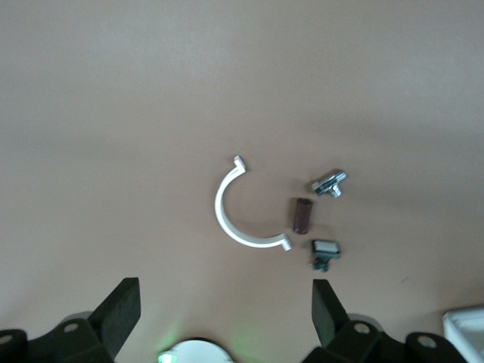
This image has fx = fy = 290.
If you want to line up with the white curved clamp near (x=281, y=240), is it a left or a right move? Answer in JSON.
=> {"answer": "right"}
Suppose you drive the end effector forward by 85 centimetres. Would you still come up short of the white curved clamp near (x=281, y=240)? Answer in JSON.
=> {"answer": false}
